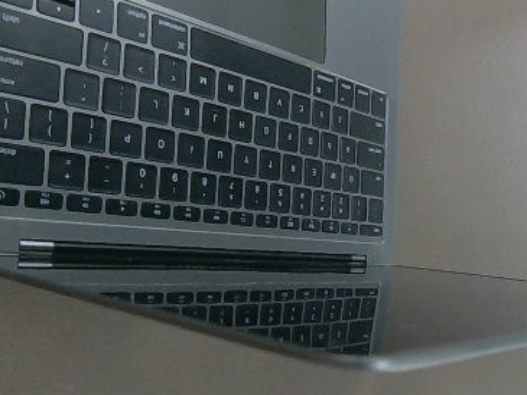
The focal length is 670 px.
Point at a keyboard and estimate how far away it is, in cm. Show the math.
Pixel: (126, 113)
Opposite edges: (177, 226), (193, 25)
Apparent size = √((193 − 177)² + (226 − 25)²) = 202 px
Real size ≈ 10.4 cm
Distance from the camera = focal length × real size / apparent size = 670 × 10.4 / 202 = 34.5 cm
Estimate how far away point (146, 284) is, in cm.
25.4
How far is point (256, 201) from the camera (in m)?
0.38
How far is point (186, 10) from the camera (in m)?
0.34
